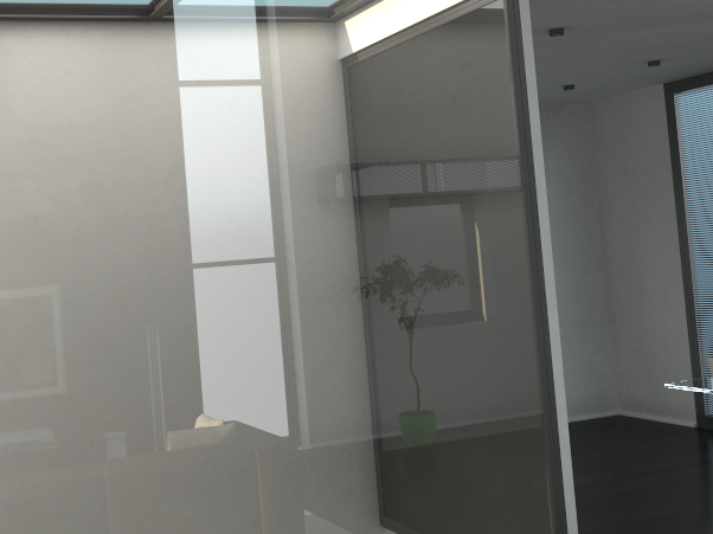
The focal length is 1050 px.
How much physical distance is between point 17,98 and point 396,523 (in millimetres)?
2164

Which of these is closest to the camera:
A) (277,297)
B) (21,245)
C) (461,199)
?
(21,245)

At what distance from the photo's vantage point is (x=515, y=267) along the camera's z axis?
446 cm

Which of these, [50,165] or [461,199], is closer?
[50,165]

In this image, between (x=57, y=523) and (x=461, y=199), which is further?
(x=461, y=199)

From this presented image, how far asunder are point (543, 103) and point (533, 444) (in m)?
5.17

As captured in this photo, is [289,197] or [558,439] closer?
[289,197]

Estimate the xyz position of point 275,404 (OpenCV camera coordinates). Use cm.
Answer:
(-31, 52, 398)

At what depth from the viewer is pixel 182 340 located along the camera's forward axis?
151 inches

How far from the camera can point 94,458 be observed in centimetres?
368

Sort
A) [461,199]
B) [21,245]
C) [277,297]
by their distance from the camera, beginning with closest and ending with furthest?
[21,245] → [277,297] → [461,199]

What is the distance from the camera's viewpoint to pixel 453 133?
4.34 meters

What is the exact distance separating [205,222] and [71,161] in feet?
1.78

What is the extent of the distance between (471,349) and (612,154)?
17.1ft

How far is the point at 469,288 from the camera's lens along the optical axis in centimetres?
436

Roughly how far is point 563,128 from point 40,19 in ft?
20.6

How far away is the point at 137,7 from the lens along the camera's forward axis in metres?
3.77

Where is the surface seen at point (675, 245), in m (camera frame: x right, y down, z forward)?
(2.50, -0.18, 8.56)

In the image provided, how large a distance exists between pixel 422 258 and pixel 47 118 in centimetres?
158

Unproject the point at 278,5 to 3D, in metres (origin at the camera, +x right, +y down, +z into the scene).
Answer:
(-0.30, -1.02, 4.01)

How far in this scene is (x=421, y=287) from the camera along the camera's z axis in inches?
168

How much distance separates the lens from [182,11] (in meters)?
3.85

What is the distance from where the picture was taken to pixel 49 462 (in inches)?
142
